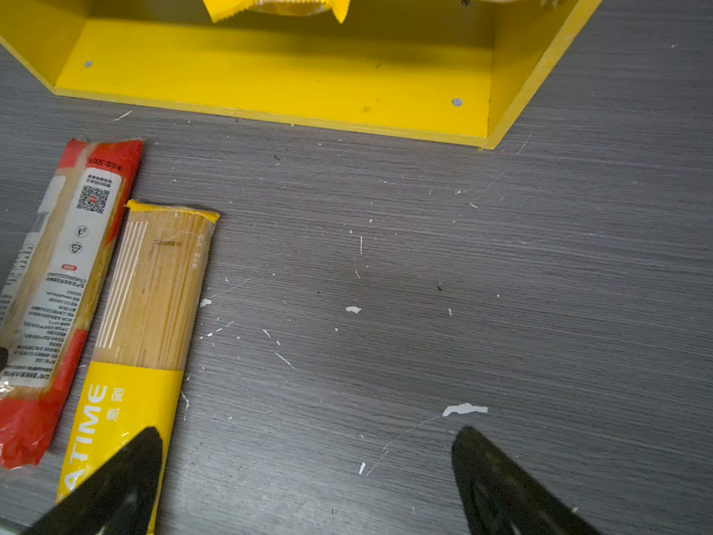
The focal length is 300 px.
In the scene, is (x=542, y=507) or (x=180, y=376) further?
(x=180, y=376)

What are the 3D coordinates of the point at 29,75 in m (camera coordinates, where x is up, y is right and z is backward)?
(0.232, -0.417, -0.322)

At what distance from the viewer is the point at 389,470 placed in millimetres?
233

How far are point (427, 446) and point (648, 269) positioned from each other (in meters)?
0.232

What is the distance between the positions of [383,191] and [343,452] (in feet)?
0.714

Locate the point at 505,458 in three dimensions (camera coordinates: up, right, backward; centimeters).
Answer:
(-4.5, 3.6, -8.1)

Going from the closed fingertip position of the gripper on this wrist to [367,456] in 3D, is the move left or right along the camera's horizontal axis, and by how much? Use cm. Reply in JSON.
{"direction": "right", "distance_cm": 2.3}

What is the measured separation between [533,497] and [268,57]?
0.394 meters

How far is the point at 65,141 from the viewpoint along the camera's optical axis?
0.298m

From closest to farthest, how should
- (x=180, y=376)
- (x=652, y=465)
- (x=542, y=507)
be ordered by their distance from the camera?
1. (x=542, y=507)
2. (x=180, y=376)
3. (x=652, y=465)

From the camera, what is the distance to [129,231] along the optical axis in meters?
0.249

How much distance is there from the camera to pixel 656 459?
0.819 ft

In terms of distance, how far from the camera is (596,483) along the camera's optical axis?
242 millimetres

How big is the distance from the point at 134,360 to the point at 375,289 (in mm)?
207

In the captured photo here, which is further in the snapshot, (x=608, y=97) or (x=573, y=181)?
(x=608, y=97)

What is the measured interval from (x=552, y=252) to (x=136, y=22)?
518 millimetres

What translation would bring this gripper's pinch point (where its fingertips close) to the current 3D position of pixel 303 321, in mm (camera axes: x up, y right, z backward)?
(6, -33, -167)

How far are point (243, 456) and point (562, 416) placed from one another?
0.249 meters

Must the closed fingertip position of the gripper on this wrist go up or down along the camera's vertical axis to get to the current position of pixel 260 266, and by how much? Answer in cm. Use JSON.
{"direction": "up", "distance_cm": 5.2}

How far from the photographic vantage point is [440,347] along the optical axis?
261mm

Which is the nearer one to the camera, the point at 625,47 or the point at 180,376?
the point at 180,376

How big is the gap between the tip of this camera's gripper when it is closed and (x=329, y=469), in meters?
0.167

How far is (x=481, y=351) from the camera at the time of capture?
0.861 ft

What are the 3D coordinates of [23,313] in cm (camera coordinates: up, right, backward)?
(-3.6, -27.6, -20.6)

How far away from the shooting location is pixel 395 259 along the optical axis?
0.920 feet

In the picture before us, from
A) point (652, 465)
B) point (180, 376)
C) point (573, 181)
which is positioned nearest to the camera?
point (180, 376)

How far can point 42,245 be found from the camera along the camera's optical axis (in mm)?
227
